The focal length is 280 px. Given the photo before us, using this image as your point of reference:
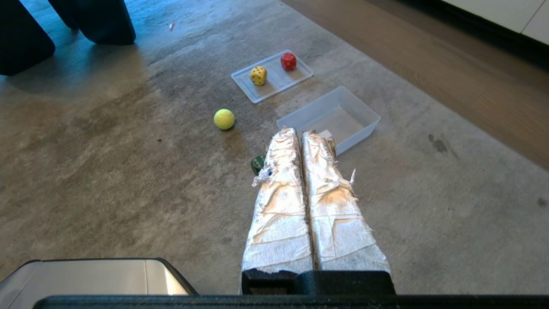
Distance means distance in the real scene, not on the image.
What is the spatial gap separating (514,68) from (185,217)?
1.26 metres

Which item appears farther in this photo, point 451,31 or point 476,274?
point 451,31

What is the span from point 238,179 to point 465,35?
1.11 meters

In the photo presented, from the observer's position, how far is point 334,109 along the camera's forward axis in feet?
3.06

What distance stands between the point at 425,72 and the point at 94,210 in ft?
3.93

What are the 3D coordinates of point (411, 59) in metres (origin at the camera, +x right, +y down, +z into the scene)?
(0.529, -0.374, 1.068)

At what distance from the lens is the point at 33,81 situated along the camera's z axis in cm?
111.9

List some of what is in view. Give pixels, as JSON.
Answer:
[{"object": "clear box", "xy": [365, 115]}, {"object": "green die", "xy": [257, 163]}]

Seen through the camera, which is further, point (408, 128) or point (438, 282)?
point (408, 128)

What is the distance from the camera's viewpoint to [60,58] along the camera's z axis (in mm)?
1200

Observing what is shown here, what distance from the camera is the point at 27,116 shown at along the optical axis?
100.9cm

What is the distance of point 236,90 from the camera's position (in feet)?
3.33

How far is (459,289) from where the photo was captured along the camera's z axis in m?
0.62

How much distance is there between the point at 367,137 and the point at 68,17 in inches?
57.24

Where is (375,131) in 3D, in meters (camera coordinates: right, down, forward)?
(0.316, -0.077, 0.880)

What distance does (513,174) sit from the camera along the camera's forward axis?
2.560ft

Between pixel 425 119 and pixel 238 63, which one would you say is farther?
pixel 238 63

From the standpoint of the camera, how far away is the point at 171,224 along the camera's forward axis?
74.7 cm
